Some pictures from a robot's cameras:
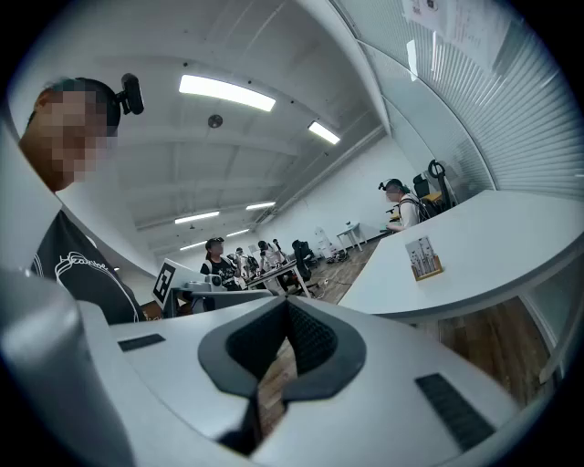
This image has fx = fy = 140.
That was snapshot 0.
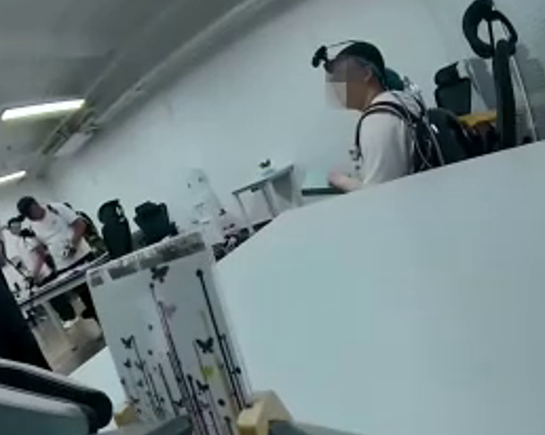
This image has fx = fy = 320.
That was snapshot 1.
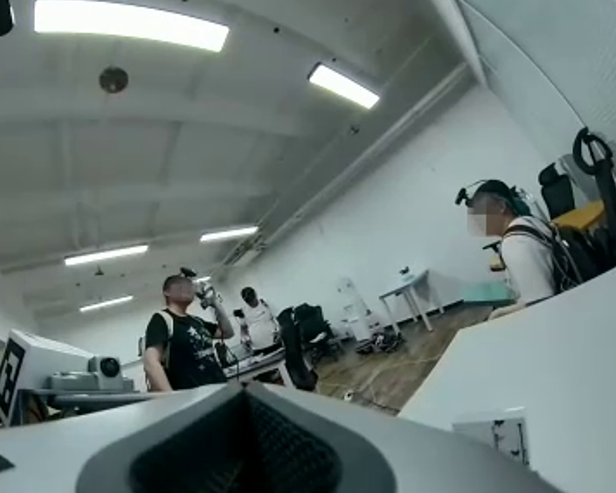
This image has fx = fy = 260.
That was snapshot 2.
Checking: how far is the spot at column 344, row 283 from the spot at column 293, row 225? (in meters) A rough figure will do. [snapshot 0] Estimated: 4.2 m.
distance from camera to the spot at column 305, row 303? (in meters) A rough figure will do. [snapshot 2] Close to 5.9 m.
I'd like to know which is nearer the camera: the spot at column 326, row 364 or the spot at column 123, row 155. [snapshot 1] The spot at column 326, row 364.
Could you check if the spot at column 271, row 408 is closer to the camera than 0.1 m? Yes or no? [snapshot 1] No
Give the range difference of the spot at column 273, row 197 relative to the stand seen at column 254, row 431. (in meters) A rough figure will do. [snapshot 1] Roughly 4.3 m farther from the camera.
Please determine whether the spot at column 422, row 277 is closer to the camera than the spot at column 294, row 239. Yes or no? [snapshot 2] Yes
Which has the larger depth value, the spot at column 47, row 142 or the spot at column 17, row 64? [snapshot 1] The spot at column 47, row 142, I'd say.
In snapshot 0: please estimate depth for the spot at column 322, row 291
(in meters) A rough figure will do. The camera is 2.7 m from the spot at column 322, row 291.
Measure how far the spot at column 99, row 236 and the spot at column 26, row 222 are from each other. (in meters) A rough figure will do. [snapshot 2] Best guess: 1.4 m.
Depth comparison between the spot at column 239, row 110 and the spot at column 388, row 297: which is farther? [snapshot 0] The spot at column 239, row 110 is farther.
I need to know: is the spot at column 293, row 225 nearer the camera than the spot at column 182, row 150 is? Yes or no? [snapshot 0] No
